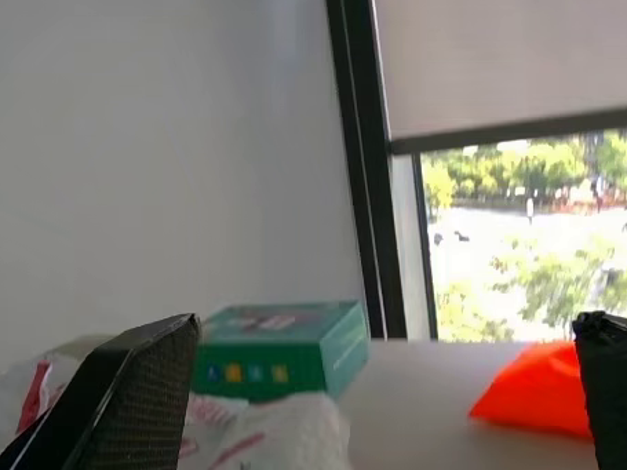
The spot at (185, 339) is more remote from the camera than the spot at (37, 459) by 3.8 cm.
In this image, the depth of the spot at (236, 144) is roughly 87.7 cm.
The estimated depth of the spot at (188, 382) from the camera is 10.0 cm.
